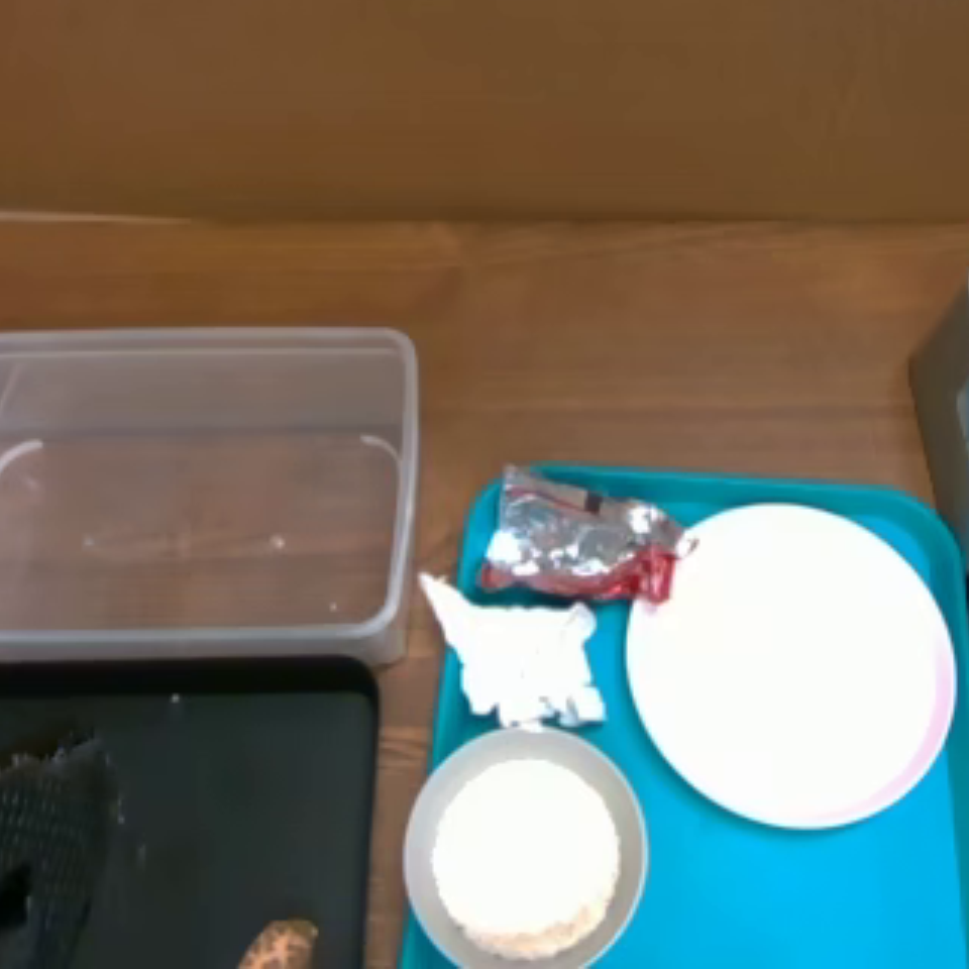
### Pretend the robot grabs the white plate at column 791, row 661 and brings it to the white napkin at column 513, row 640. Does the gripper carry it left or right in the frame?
Left

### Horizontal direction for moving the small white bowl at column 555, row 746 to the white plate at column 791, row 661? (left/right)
Right

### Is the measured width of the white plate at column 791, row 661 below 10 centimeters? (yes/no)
No

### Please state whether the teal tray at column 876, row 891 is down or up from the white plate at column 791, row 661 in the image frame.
Down

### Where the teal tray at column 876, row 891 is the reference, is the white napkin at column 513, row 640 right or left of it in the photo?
Left

